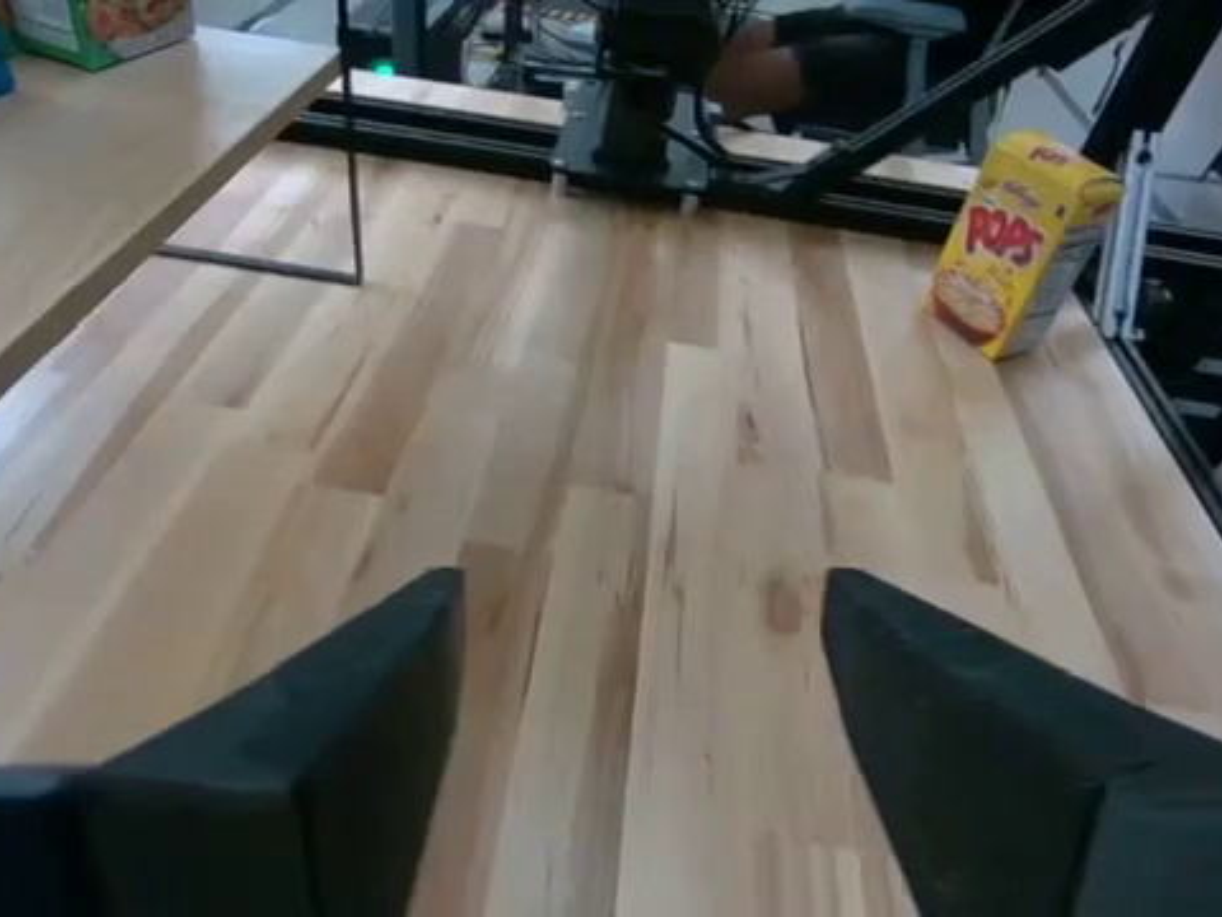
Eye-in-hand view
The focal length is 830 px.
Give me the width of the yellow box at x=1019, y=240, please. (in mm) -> To fit around the yellow box at x=1019, y=240, the fingers should spread 83 mm.
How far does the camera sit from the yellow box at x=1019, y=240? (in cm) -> The yellow box at x=1019, y=240 is at a depth of 52 cm.
